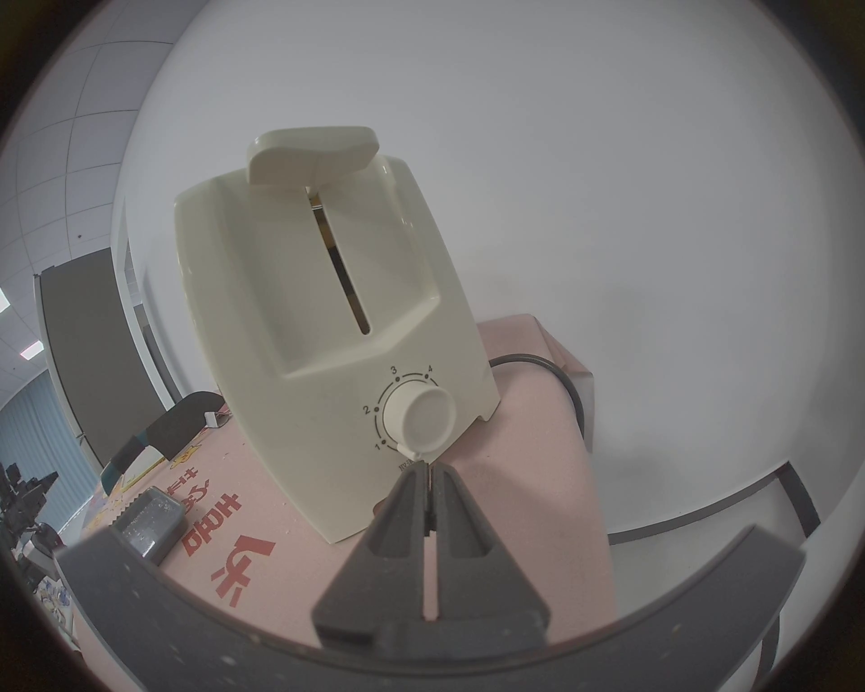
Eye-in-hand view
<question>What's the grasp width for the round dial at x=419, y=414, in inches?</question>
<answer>1.2 in</answer>
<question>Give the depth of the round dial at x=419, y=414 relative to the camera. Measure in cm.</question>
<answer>8.8 cm</answer>
